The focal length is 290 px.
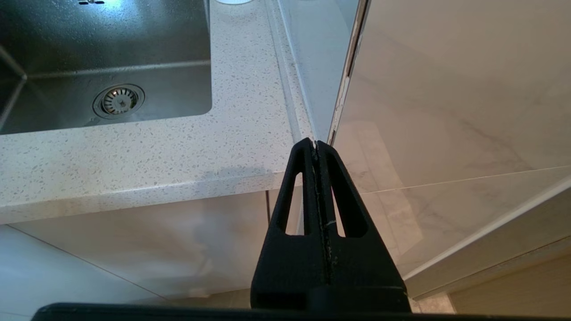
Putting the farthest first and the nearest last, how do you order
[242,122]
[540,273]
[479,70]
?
[540,273] > [242,122] > [479,70]

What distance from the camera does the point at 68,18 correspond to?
603 mm

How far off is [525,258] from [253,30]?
2.307ft

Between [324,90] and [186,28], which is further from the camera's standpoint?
[186,28]

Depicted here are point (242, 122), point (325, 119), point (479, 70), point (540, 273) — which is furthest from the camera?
point (540, 273)

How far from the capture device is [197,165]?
33.1 cm

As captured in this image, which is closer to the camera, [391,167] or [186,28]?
[391,167]

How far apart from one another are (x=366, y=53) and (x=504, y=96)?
0.13 m

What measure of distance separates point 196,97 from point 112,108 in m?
0.18

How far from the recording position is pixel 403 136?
0.26m

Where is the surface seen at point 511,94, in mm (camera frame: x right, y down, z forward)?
(176, -54, 227)

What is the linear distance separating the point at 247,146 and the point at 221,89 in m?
0.11

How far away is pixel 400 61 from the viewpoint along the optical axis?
189mm

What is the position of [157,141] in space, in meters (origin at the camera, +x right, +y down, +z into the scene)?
(-0.158, -0.025, 0.348)

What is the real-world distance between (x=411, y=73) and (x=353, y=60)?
45 millimetres

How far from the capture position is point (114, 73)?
2.295 feet

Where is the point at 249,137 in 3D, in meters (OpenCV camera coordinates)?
(-0.047, -0.030, 0.354)

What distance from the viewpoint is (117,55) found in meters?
0.68

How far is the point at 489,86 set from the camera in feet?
0.71

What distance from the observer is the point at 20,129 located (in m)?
0.60

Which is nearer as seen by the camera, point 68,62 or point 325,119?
point 325,119

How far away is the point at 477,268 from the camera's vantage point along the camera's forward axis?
0.70 m

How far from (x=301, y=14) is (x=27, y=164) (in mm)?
350
